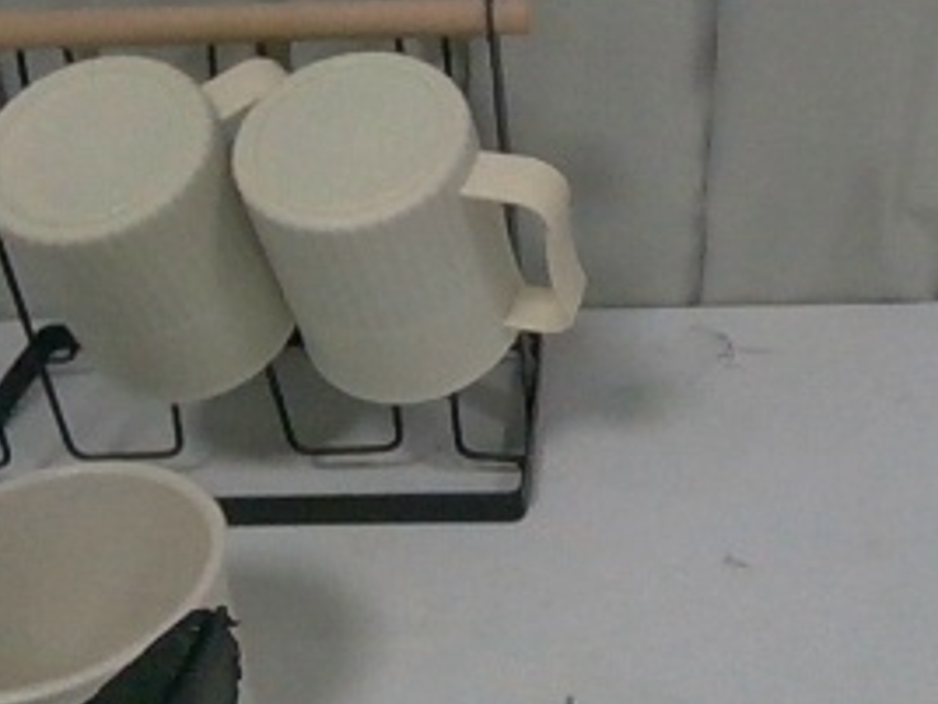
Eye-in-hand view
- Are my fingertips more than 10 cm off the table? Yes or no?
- Yes
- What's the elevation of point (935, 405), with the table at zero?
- Its height is 0.0 cm.
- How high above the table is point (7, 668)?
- Its height is 3.7 cm.
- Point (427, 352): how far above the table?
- Its height is 7.9 cm.
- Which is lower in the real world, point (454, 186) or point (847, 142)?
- It's point (847, 142).
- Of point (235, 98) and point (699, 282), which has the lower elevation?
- Point (699, 282) is lower.
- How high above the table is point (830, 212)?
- Its height is 5.4 cm.
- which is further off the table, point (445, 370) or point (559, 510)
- It's point (445, 370).
